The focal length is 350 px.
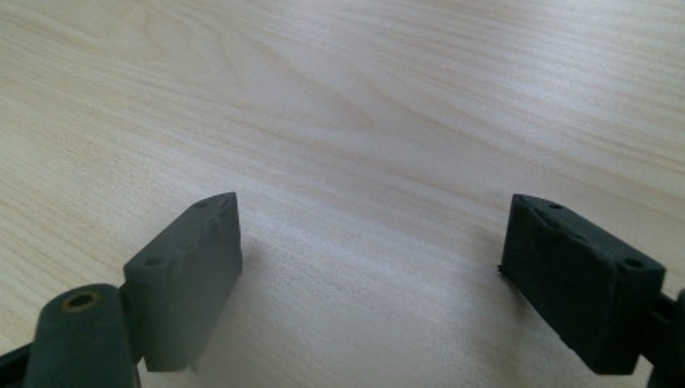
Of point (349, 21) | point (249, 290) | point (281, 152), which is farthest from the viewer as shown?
point (349, 21)

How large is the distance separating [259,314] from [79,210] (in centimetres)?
6.9

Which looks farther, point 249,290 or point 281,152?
point 281,152

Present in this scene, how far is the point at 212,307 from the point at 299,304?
3.1 cm

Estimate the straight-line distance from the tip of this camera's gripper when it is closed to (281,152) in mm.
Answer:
38

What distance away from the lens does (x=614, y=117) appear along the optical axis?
0.429 ft

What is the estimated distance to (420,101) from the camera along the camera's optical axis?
135 mm

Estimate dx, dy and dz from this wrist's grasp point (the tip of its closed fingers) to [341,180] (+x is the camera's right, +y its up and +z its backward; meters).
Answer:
(-0.009, 0.011, -0.005)

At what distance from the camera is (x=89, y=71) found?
14.2cm

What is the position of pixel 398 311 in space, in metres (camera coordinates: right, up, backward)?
(0.016, -0.033, -0.097)

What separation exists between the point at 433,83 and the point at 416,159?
38 mm

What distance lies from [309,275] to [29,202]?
0.312 ft

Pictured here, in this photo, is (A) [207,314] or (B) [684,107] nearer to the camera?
(A) [207,314]

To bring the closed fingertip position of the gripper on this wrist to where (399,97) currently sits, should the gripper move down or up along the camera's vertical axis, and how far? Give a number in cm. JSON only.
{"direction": "up", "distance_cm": 4.3}

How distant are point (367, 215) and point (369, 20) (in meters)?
0.098

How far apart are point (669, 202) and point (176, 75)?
0.600 feet

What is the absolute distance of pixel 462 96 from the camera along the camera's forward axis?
0.136 m

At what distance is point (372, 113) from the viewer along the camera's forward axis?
131 mm

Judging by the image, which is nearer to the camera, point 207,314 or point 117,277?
point 207,314

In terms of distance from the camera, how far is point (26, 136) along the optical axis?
0.126 metres

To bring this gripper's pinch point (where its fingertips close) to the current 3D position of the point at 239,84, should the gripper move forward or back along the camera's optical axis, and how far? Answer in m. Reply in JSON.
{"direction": "forward", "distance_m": 0.026}

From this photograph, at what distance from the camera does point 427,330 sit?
9.5 cm

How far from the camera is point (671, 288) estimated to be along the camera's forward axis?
0.100 meters

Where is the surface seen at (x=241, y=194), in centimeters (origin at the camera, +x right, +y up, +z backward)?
(-3.3, 0.0, -11.5)

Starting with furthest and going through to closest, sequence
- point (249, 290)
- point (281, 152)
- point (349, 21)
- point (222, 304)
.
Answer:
point (349, 21) → point (281, 152) → point (249, 290) → point (222, 304)

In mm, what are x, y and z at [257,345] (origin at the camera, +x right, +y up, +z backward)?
(-22, -40, -93)

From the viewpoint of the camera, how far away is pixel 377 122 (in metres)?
0.129
